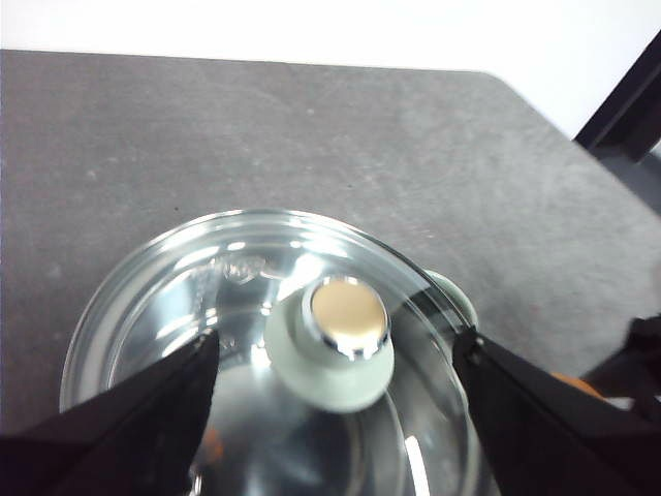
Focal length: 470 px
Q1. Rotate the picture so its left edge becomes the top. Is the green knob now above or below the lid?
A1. below

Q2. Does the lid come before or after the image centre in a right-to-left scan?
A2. after

